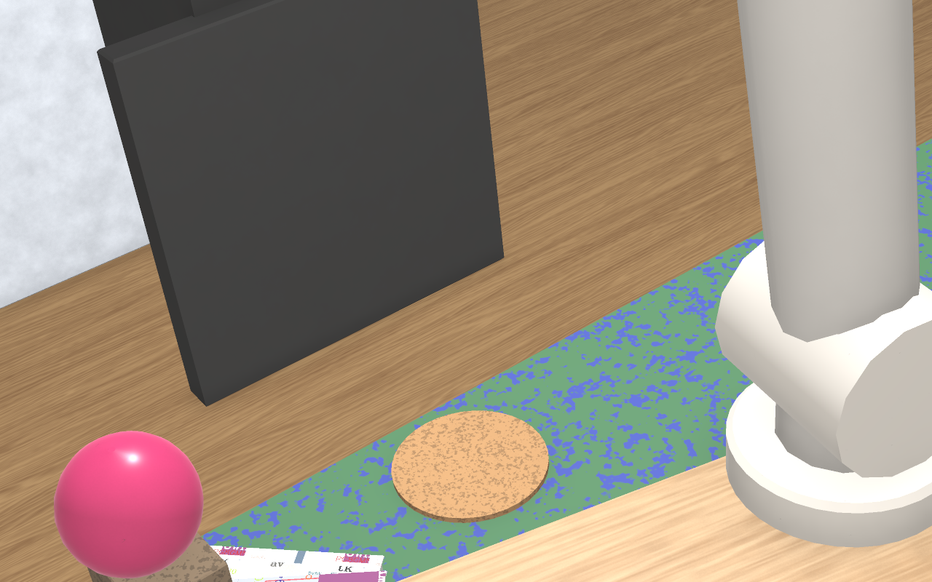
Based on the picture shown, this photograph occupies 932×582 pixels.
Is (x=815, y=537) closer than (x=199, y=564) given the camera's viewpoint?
No

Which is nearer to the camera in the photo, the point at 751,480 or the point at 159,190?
the point at 751,480

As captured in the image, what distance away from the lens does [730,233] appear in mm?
2630

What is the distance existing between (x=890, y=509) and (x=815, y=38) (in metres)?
0.29

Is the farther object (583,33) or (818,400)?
(583,33)

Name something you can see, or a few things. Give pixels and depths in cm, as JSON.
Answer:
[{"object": "coaster", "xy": [470, 466], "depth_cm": 89.8}]

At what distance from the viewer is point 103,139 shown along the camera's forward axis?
8.688 ft

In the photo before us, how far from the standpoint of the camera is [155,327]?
8.440ft

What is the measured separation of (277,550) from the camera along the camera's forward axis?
2.635ft

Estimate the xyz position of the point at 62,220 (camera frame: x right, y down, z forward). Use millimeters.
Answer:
(-763, -133, 2670)

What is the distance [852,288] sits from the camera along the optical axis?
2.410 feet

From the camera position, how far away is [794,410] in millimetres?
792

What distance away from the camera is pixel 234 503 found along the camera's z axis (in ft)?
7.11

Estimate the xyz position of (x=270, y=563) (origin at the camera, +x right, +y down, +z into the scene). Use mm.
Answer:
(-110, 154, 795)

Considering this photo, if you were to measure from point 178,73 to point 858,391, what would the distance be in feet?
4.96

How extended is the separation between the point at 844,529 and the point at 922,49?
2.57 meters

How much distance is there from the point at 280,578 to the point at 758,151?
13.42 inches

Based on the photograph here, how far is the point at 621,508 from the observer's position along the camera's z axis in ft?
2.82
